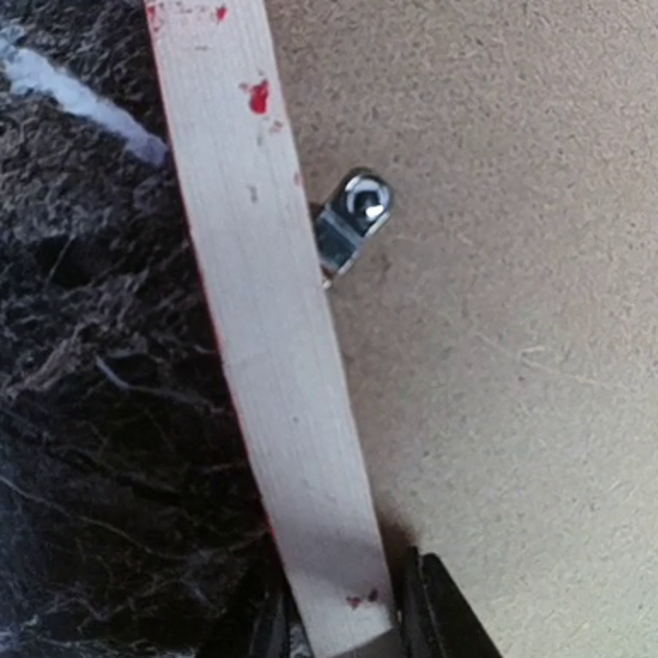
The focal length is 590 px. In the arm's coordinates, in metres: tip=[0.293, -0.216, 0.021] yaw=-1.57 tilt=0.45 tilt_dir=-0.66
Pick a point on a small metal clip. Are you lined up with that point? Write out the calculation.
Small metal clip: at (356, 209)
Going straight down, the gripper lands at: (345, 581)
Error right in the picture ≈ 0.004 m
Error up in the picture ≈ 0.063 m
Picture right, in the arm's axes = (cos(yaw), sin(yaw)) = (cos(-1.57), sin(-1.57)) = (0.001, -1.000)
Picture up, in the arm's axes = (-sin(yaw), cos(yaw)) = (1.000, 0.001)
Move = error right × picture right + error up × picture up = 0.004 × (0.001, -1.000) + 0.063 × (1.000, 0.001) = (0.063, -0.004) m
Goal = tip + move = (0.293, -0.216) + (0.063, -0.004) = (0.356, -0.220) m
Length of the move = √(0.063² + (-0.004)²) = 0.063 m
Lined up (within 0.02 m)? 0.063 ≥ 0.02, so no
